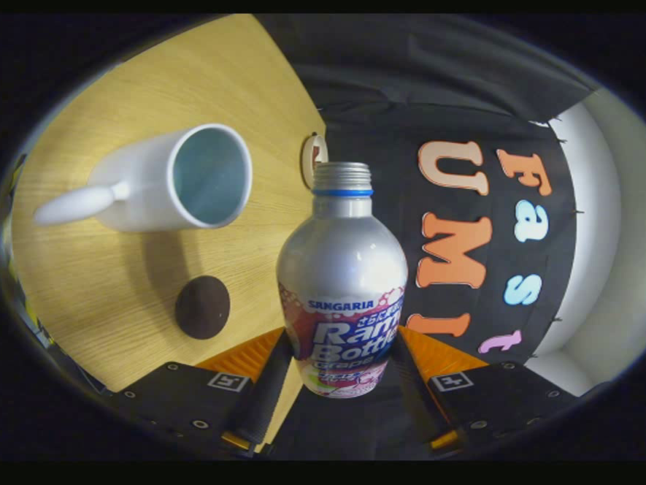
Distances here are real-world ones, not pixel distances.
Input: Length of the straight line joining the point at (425,392) and the point at (363,322)?
Output: 4.7 cm.
Input: How far back from the lens is the colourful printed label at pixel (343,337)?
Output: 10.2 cm.
Input: Which sits further from the lens, the point at (338,189) or the point at (347,393)?
Output: The point at (347,393).
Input: Please tell me the depth of the point at (371,281) as seen from the camera.
Output: 9.4 cm.
Input: Between the point at (346,350) and the point at (425,392), which is at greater depth?
Output: The point at (346,350).
